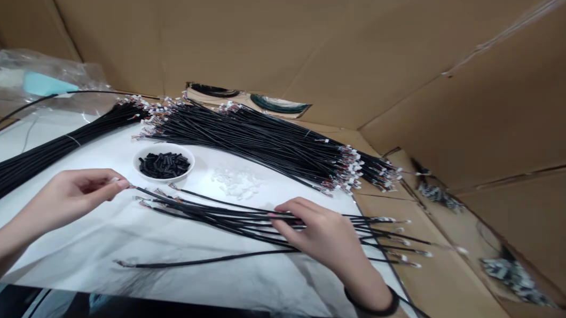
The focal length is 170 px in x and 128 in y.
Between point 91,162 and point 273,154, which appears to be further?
point 273,154

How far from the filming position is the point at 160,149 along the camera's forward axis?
1.008ft

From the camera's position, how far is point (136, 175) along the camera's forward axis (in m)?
0.258

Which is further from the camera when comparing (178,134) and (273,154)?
(273,154)

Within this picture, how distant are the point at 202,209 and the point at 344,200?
0.333 meters

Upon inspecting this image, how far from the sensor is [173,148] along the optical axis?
0.317 meters

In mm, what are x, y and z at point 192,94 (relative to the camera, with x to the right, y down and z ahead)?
(-294, -297, 519)

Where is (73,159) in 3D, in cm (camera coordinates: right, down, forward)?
(-40.2, 0.1, 20.8)

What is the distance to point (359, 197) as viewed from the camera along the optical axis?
19.70 inches

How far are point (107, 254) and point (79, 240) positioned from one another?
0.052 metres

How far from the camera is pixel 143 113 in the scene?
0.350 m

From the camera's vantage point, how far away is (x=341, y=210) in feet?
1.476

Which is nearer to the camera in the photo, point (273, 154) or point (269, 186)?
point (269, 186)

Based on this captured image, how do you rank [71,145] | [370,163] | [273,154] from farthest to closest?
[370,163], [273,154], [71,145]

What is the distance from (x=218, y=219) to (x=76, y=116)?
44.9 cm

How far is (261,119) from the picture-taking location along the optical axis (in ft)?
1.724

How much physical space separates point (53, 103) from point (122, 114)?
0.579 ft

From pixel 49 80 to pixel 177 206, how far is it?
0.485m

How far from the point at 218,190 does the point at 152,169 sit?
14.7 cm

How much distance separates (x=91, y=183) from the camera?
0.444ft

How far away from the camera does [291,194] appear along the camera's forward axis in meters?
0.415

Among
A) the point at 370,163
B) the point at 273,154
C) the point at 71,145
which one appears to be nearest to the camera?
the point at 71,145

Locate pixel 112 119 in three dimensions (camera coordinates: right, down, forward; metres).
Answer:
(-0.386, -0.129, 0.284)
